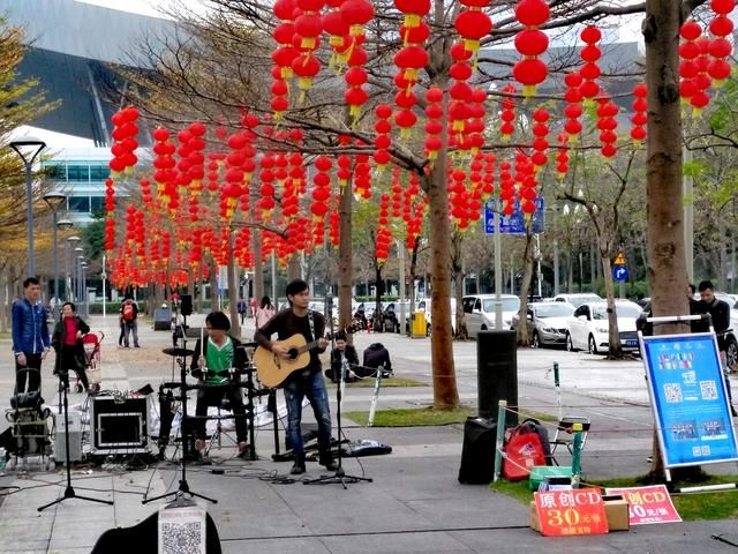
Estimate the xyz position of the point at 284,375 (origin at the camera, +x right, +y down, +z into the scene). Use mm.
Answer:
(-834, 970, 11086)

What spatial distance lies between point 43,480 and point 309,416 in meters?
5.96

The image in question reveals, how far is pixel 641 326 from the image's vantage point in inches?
454

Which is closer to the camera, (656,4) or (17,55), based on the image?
(656,4)

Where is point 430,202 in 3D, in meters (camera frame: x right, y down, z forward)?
(0.89, -1.07, 16.19)

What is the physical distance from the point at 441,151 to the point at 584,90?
366 cm

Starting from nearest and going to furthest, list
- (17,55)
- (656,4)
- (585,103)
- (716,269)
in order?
(656,4) → (585,103) → (17,55) → (716,269)

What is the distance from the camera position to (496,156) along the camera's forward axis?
71.7 ft

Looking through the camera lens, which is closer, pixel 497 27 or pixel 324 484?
pixel 324 484

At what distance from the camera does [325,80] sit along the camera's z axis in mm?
18844

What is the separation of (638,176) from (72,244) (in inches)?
1501

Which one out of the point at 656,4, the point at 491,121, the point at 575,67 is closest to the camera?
the point at 656,4

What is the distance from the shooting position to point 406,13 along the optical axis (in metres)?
8.55

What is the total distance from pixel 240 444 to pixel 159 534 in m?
6.83

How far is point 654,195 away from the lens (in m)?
9.90

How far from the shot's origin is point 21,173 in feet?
97.3

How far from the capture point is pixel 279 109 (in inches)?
484

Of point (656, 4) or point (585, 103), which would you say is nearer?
point (656, 4)

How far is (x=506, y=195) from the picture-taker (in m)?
20.2

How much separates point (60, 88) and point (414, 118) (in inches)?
1803

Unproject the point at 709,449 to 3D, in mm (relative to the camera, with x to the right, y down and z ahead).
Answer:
(2783, 1408, 9203)

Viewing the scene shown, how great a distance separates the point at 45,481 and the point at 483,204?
627 inches

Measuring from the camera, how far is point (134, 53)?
2812 cm
